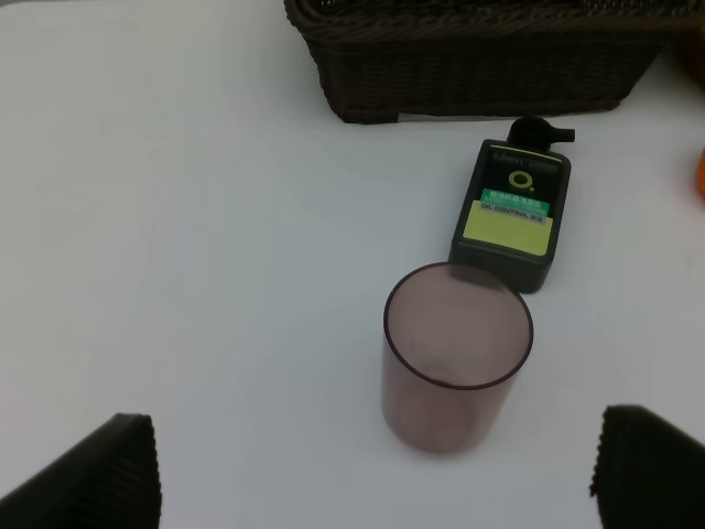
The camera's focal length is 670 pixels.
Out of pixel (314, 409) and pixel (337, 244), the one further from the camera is pixel (337, 244).
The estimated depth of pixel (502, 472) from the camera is thirty-seven centimetres.
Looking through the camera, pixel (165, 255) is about forty-six centimetres away.
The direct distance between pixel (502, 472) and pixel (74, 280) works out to thirty centimetres.
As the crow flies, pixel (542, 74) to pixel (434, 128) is nine centimetres.
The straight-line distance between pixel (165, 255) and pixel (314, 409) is fifteen centimetres.
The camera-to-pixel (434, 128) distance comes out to fifty-four centimetres.
